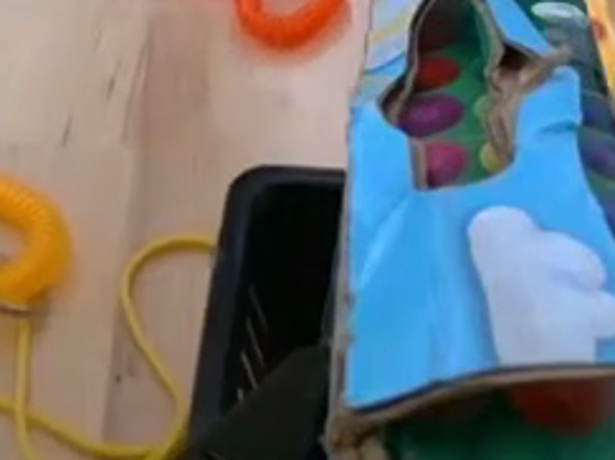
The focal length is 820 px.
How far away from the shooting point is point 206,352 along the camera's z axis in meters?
0.12

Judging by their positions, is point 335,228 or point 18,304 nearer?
point 335,228

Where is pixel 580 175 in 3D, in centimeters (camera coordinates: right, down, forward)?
(2.3, -0.5, 6.9)

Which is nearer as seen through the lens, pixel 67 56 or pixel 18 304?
pixel 18 304

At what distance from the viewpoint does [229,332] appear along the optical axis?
0.13 meters

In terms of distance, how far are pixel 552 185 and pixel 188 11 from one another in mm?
244

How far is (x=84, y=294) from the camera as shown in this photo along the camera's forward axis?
20.0 cm

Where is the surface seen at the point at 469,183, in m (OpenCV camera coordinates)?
(0.014, -0.004, 0.070)

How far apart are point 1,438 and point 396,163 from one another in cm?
13.1

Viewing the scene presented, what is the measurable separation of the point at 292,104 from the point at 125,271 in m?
0.08

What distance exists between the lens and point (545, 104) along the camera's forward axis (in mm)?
76

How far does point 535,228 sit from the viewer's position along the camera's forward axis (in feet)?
0.21

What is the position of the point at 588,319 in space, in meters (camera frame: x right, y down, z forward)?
(0.020, 0.006, 0.057)

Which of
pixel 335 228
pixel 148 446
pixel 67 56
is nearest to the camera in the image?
pixel 335 228

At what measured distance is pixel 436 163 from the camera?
7.3cm

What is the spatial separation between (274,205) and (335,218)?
0.01 meters

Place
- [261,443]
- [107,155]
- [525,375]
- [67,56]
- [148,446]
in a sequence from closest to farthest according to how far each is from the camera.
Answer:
1. [525,375]
2. [261,443]
3. [148,446]
4. [107,155]
5. [67,56]

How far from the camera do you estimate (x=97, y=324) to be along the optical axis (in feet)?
0.64

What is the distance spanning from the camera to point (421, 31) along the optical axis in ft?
0.29

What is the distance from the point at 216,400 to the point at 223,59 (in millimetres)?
173

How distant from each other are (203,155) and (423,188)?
0.17 meters

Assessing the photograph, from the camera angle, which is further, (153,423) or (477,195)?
(153,423)

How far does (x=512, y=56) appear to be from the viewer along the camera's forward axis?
3.22 inches
